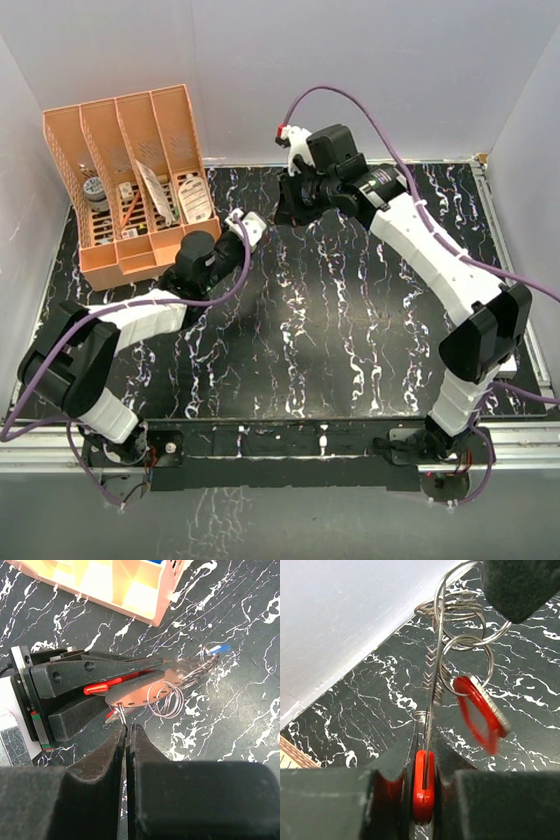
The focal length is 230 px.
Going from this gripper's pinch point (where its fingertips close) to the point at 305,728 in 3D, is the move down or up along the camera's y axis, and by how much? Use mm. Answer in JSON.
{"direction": "down", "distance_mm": 37}

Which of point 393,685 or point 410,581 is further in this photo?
point 410,581

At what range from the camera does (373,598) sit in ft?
1.63

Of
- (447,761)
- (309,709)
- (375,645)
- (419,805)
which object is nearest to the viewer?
(419,805)

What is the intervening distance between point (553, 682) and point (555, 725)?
0.07m

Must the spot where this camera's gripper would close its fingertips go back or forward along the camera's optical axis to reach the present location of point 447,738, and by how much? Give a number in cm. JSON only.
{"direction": "forward", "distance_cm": 18.6}

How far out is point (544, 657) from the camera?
1.164ft

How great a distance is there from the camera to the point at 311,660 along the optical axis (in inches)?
18.74

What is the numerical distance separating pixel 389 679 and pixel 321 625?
6.85 inches

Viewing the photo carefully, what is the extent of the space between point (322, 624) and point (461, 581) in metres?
0.34

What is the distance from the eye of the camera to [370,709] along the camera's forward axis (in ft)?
1.38

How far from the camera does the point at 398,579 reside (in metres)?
0.51

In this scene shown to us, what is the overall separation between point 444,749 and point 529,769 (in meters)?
0.22

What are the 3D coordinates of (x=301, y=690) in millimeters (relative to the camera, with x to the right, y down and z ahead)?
(-253, -19, 491)

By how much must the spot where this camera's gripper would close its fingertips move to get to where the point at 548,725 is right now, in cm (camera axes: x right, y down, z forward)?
(16.6, 1.4, 14.5)

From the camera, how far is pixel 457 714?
35.0 cm

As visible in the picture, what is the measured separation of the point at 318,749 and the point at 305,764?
3.48 inches

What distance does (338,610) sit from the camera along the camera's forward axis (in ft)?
1.52

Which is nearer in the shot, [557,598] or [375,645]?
[557,598]

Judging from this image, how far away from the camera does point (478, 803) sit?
30 millimetres

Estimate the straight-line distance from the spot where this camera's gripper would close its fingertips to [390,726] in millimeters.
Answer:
240

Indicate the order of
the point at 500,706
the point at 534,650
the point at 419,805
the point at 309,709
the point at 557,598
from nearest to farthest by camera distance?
the point at 419,805, the point at 500,706, the point at 534,650, the point at 557,598, the point at 309,709

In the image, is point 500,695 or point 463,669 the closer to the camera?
point 500,695

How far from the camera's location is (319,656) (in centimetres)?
48.3

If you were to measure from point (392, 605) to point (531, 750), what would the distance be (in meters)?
0.42

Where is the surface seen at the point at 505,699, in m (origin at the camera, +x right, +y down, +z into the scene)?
(0.127, 0.000, 0.337)

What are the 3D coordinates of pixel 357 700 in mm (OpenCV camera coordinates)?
(-121, 1, 446)
